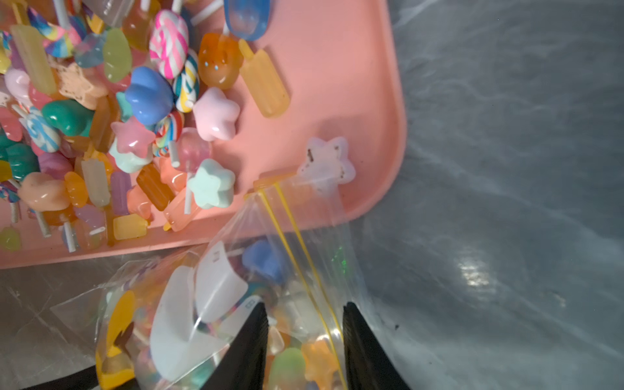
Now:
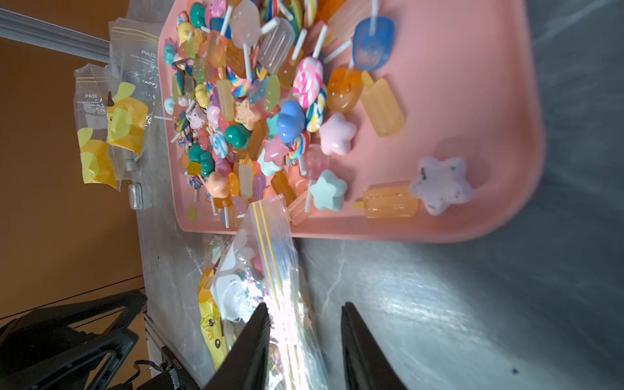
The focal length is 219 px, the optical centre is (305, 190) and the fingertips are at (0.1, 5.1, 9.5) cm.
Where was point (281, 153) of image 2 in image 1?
[144, 140]
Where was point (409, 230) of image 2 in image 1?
[302, 217]
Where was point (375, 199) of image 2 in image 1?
[266, 188]
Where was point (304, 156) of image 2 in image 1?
[177, 143]
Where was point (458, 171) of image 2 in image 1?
[341, 151]
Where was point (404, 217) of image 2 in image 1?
[297, 204]
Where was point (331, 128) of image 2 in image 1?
[207, 107]
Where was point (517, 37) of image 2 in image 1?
[380, 19]
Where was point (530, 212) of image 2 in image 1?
[397, 185]
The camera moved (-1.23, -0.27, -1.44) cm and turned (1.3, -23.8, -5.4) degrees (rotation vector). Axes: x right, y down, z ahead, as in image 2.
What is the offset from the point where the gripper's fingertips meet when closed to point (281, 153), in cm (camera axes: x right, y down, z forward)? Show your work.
In image 1: (144, 140)
Lens distortion: small
With the camera's turn undone = (144, 140) rotated by (-1.3, 23.8, 5.4) degrees = (261, 145)
Shift in x = 261 − 281 = -20 px
Pixels from centre = 261 − 305 = -44 px
Depth = (focal length × move right − pixels from centre × move ahead) ÷ shift = (219 × (-1.23) − (-44) × (-1.44)) ÷ (-20) = (-269.37 − 63.36) ÷ (-20) = -332.73 ÷ (-20) = 16.6 cm
Right of the camera ≈ -1.8 cm
Down from the camera ≈ -2.6 cm
From the fingertips = (right, down, depth) − fingertips = (-1.8, -2.6, 16.6) − (0.1, 5.1, 9.5) = (-1.9, -7.7, 7.1) cm
Between the fingers? no
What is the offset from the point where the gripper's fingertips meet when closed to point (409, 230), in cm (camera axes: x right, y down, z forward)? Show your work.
In image 1: (302, 217)
Lens distortion: small
With the camera's turn undone = (302, 217) rotated by (-1.3, 23.8, 5.4) degrees = (395, 229)
Shift in x = 395 − 409 = -14 px
Pixels from centre = 395 − 305 = 90 px
Depth = (focal length × move right − pixels from centre × move ahead) ÷ shift = (219 × (-1.23) − 90 × (-1.44)) ÷ (-14) = (-269.37 − (-129.6)) ÷ (-14) = -139.77 ÷ (-14) = 10.0 cm
Right of the camera = (x − centre x) × depth ÷ focal length = (409 − 305) × 10.0 ÷ 219 = 4.7 cm
Down from the camera = (y − centre y) × depth ÷ focal length = (230 − 190) × 10.0 ÷ 219 = 1.8 cm
From the fingertips = (right, down, depth) − fingertips = (4.7, 1.8, 10.0) − (0.1, 5.1, 9.5) = (4.6, -3.3, 0.5) cm
Between the fingers? no
